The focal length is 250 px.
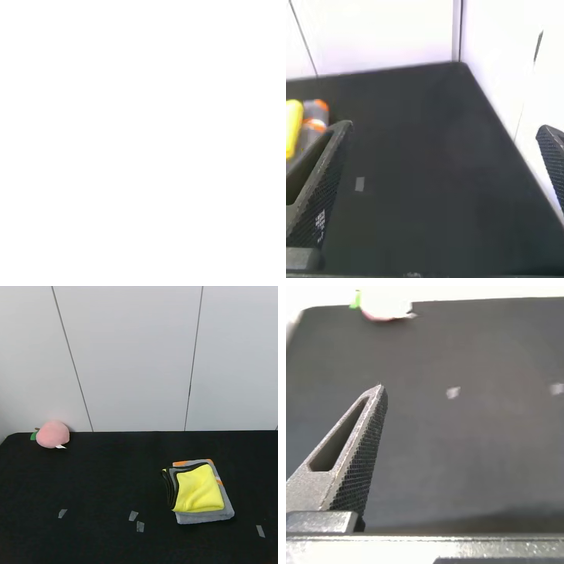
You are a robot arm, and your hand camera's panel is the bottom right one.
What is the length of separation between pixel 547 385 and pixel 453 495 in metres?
0.293

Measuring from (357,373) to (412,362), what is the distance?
0.372 ft

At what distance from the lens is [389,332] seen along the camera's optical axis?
614mm

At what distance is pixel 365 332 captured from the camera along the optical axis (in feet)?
2.041

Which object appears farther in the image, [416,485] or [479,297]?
[479,297]

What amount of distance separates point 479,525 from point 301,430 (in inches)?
12.80

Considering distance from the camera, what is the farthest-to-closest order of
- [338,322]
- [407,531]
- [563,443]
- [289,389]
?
[338,322] > [289,389] > [563,443] > [407,531]

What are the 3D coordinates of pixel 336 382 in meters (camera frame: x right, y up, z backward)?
(-0.172, 0.085, -0.515)

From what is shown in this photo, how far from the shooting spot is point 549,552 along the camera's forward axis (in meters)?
0.049

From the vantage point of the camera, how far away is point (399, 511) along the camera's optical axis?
339 millimetres

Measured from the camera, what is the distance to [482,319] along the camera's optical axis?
631 millimetres

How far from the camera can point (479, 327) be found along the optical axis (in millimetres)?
609

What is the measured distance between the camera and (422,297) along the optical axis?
2.230 ft

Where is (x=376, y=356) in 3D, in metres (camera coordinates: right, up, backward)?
(-0.102, 0.148, -0.557)

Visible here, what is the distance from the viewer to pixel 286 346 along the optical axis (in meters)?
0.607

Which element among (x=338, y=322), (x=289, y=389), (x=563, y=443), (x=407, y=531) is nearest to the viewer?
(x=407, y=531)

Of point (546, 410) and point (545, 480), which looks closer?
point (545, 480)

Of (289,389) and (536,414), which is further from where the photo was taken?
(289,389)

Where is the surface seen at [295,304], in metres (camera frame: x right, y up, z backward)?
(-0.327, 0.310, -0.678)

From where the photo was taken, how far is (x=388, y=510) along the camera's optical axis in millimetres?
341

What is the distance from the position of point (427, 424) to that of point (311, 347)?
1.157ft

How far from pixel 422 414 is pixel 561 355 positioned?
0.346 metres

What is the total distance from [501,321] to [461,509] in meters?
0.502
